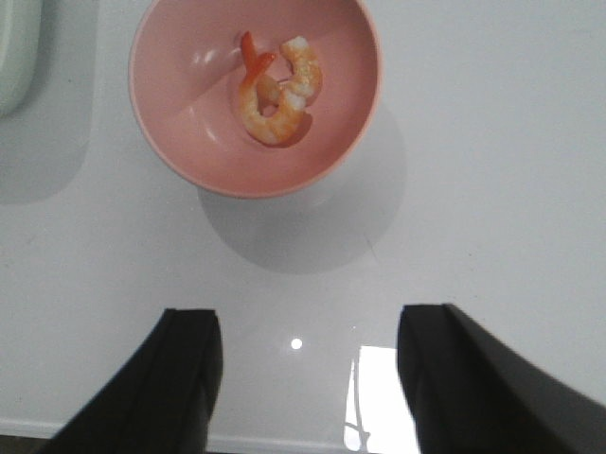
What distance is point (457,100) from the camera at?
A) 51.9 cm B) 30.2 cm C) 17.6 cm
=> B)
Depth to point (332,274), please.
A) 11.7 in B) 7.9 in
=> A)
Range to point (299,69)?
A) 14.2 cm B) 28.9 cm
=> B)
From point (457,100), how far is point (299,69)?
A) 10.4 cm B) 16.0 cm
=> A)
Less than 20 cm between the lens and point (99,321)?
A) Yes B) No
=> B)
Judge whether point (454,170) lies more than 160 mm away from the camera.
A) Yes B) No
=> A)
